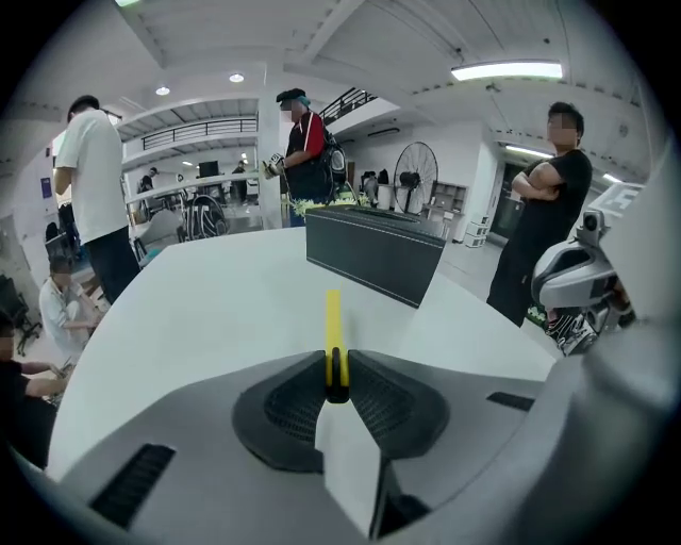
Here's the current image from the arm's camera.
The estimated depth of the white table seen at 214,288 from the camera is 20.5 centimeters.
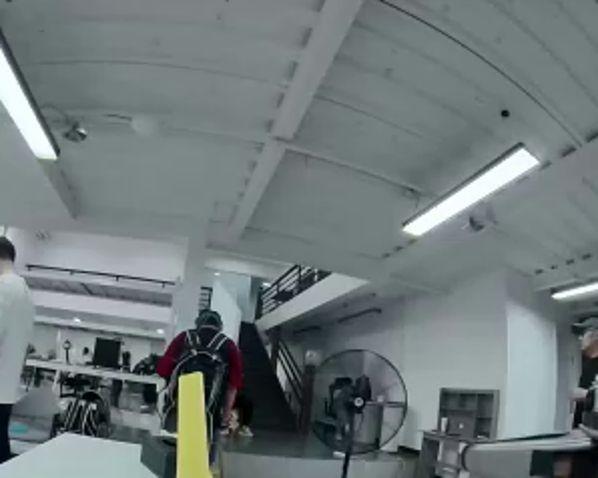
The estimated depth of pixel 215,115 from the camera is 220.0 centimeters.
